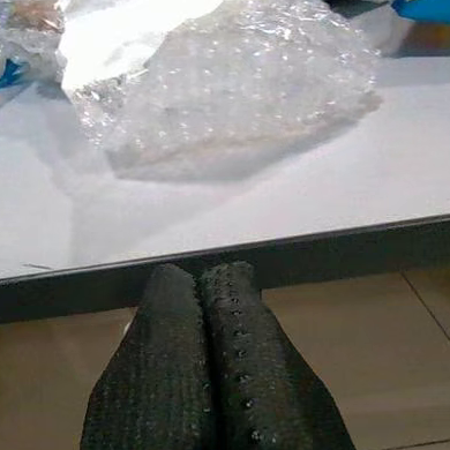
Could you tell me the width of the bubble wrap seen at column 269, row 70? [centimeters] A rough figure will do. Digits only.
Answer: 5
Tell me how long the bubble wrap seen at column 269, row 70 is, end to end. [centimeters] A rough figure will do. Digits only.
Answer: 11
